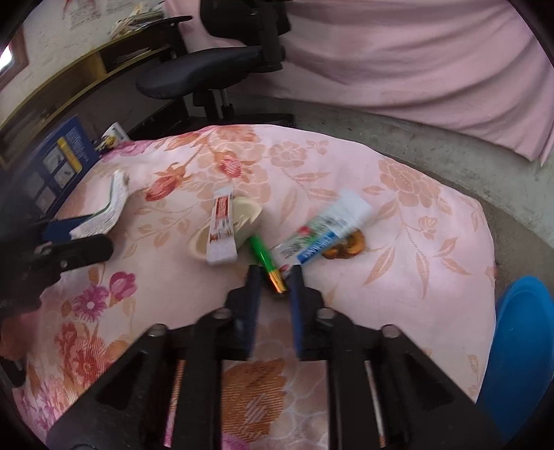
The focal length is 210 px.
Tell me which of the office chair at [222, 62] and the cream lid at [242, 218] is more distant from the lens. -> The office chair.
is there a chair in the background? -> Yes, there's a black one near the top left.
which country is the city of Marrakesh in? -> Morocco
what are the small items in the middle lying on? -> They're on a pale pink cloth with a floral print.
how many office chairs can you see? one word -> One
